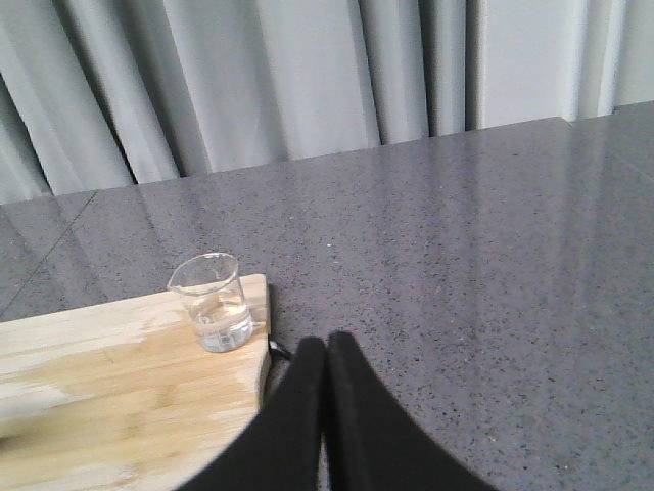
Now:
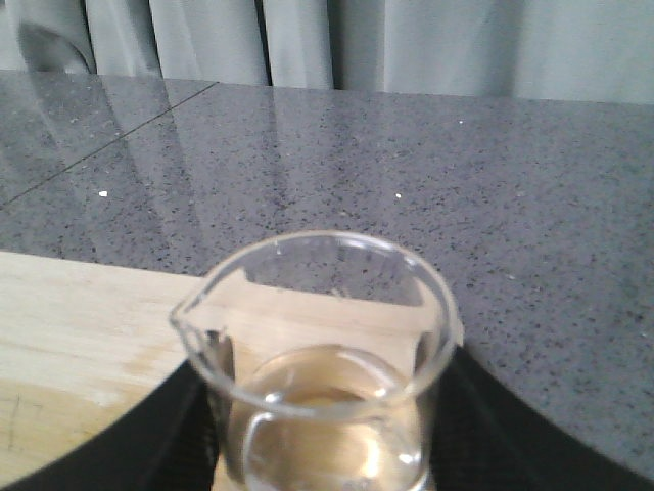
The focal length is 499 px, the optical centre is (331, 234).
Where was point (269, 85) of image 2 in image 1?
[136, 184]
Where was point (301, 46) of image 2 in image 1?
[152, 157]
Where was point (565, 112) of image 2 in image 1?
[314, 164]
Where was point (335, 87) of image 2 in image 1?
[181, 176]
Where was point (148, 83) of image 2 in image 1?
[46, 202]
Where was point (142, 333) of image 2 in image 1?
[141, 318]
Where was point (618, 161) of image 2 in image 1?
[336, 188]
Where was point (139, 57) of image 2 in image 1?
[33, 186]
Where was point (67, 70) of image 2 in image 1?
out of view
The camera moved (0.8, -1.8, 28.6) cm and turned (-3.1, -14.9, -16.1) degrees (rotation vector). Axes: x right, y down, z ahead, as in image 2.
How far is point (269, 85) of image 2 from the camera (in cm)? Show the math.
In image 1: (136, 184)
Lens distortion: small
Without the rotation = (136, 184) rotated by (3.1, 14.9, 16.1) degrees = (296, 128)
Shift in y = 128 - 85 = 43 px
Pixels from centre = 128 - 234 = -106 px
Depth = (focal length · move down - pixels from centre · move ahead) / shift = (499 · (-1.8) - (-106) · 28.6) / 43 = (-898.2 - (-3031.6)) / 43 = 2133.4 / 43 = 49.6 cm
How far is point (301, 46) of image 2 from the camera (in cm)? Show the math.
In image 1: (152, 157)
Lens distortion: small
Without the rotation = (152, 157) rotated by (3.1, 14.9, 16.1) degrees = (316, 107)
Shift in y = 107 - 46 = 61 px
Pixels from centre = 107 - 234 = -127 px
Depth = (focal length · move down - pixels from centre · move ahead) / shift = (499 · (-1.8) - (-127) · 28.6) / 61 = (-898.2 - (-3632.2)) / 61 = 2734 / 61 = 44.8 cm
